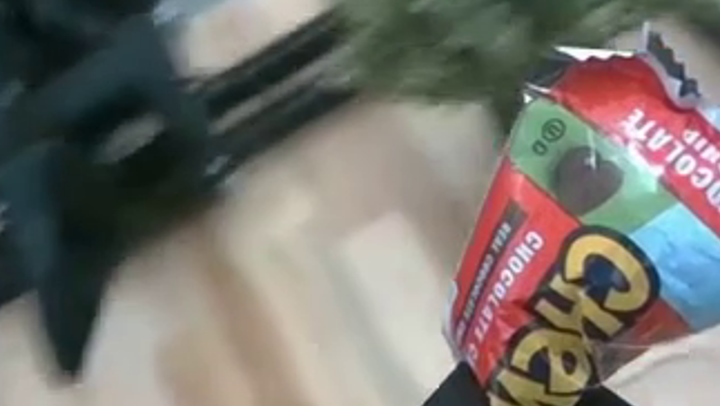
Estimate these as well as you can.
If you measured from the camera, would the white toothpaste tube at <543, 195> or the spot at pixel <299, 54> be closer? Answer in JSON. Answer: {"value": null}
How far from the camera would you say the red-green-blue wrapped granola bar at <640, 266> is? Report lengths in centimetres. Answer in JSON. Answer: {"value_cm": 7.6}
